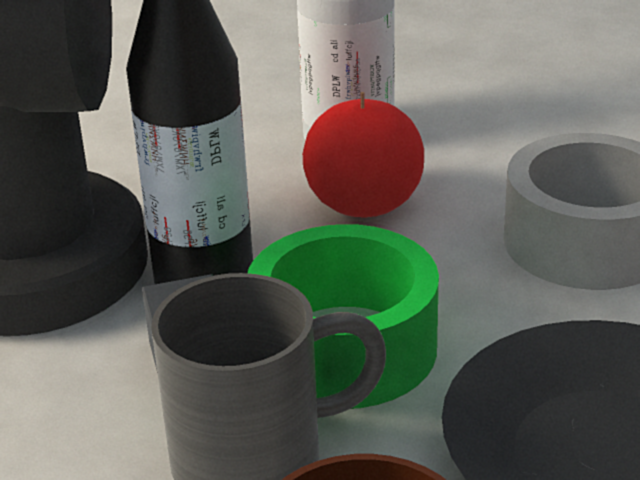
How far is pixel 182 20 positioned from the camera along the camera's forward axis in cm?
63.4

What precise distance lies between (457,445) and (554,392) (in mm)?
79

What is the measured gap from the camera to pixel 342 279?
0.700 m

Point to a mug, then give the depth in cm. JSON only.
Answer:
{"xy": [255, 398], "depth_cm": 54.4}

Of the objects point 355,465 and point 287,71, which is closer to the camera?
point 355,465

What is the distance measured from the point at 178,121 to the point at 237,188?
0.193ft

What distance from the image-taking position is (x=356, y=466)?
45.7 centimetres

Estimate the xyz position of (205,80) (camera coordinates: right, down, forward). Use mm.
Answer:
(-59, -83, 644)

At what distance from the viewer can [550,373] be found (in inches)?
25.17

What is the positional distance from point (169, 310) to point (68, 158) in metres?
0.153

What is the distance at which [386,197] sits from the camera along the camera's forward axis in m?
0.757

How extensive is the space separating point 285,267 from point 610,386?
0.182 meters

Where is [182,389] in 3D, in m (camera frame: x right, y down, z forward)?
(-0.061, 0.066, 0.548)

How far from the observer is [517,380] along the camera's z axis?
633mm

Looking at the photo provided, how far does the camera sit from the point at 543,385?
2.082 ft

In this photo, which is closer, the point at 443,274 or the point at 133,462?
the point at 133,462

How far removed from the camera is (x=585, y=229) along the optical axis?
69.5 cm

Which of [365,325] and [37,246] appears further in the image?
[37,246]
